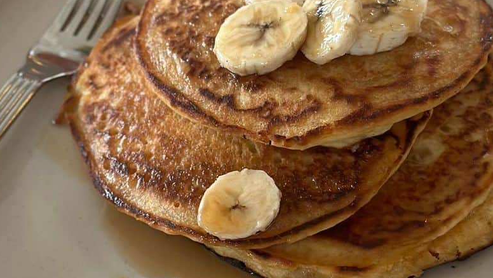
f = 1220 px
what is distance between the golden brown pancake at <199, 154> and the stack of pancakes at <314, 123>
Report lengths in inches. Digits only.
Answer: 1.8
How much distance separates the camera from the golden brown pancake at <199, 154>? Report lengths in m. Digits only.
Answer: 0.424
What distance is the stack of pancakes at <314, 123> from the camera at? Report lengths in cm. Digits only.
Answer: 40.4
